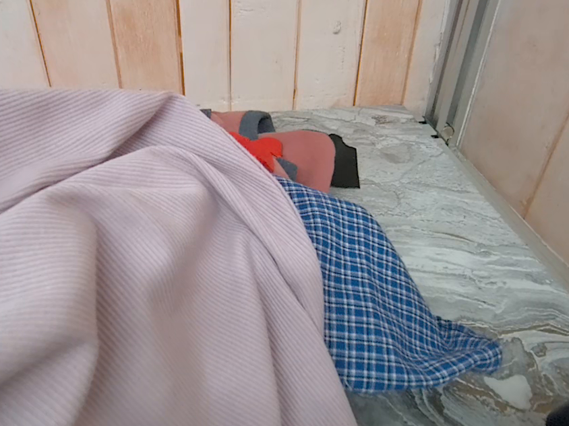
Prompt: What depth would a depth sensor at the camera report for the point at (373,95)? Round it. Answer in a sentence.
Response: I'd estimate 51 centimeters.

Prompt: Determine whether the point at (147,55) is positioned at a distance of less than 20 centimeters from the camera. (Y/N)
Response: N

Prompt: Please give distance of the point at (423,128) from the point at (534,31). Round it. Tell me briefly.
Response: ~11 centimeters

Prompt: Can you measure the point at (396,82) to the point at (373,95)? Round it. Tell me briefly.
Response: ~3 centimeters

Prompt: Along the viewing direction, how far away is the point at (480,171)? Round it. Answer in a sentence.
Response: The point at (480,171) sits about 49 centimeters away.

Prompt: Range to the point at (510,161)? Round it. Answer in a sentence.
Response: I'd estimate 45 centimeters.

